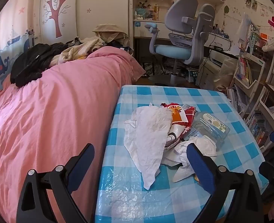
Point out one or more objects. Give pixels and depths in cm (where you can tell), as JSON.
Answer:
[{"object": "grey-blue desk chair", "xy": [179, 43], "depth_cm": 65.4}, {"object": "clear plastic bottle", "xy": [211, 127]}, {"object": "crumpled tissue", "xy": [208, 146], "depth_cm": 18.8}, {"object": "blue-and-white checked cover", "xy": [178, 196], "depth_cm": 16.9}, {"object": "pink cover", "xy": [56, 112], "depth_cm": 27.5}, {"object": "red snack wrapper", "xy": [179, 113], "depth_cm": 25.7}]

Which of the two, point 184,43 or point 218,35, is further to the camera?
point 218,35

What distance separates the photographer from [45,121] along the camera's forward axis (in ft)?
0.757

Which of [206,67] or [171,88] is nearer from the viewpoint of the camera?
[171,88]

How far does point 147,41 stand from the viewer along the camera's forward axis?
1.443m

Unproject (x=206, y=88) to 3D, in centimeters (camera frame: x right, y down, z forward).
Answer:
(80.4, -27.3, 113.8)

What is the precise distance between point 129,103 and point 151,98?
0.085 meters

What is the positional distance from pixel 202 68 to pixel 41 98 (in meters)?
1.541

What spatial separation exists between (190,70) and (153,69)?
520mm

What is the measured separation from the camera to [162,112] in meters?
0.230

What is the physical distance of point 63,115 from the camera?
27.0 centimetres

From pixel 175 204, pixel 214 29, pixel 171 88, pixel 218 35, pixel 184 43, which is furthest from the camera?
pixel 214 29

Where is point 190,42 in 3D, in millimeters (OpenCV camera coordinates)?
(358, -474, 621)

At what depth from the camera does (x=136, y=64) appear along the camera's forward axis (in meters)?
0.776

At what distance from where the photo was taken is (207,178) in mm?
62

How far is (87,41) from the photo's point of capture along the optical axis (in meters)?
0.713

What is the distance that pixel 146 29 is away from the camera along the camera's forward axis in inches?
39.42

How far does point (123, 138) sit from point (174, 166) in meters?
0.140
